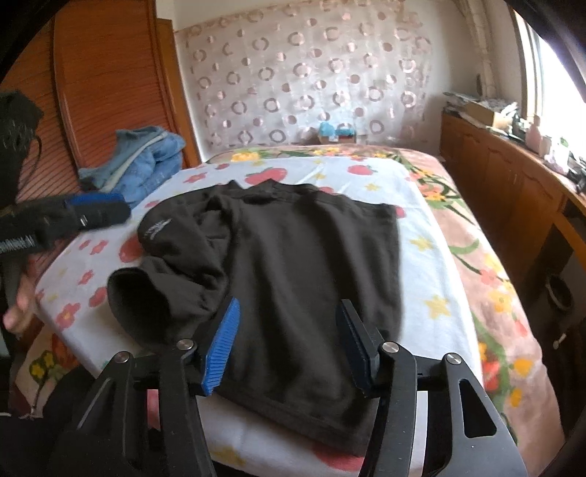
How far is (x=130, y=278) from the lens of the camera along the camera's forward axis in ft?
0.516

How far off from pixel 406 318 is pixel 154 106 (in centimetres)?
145.3

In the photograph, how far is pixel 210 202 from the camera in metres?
0.297

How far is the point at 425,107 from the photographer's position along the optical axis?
56.65 inches

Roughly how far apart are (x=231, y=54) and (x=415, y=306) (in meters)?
2.308

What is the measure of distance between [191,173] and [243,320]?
17.64 inches

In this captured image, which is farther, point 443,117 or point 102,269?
point 443,117

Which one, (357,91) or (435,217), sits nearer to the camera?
(435,217)

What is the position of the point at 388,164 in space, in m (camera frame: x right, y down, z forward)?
(0.190, -0.147, 0.374)

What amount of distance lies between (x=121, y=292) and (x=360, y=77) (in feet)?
6.893

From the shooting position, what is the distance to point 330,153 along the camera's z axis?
4.089 feet

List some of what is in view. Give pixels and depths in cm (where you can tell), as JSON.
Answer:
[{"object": "wooden headboard", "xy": [110, 95]}, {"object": "flowered bed sheet", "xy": [428, 257], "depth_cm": 19.1}, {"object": "black pants", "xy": [300, 264], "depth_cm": 20.3}, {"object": "wooden cabinet", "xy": [512, 191]}]

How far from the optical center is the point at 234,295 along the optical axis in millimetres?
176

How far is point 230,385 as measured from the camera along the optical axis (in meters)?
0.121

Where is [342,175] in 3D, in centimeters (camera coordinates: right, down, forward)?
(9.1, -11.2, 35.4)

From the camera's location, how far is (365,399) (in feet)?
0.331

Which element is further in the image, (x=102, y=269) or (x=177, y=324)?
(x=102, y=269)

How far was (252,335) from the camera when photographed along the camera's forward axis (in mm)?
149
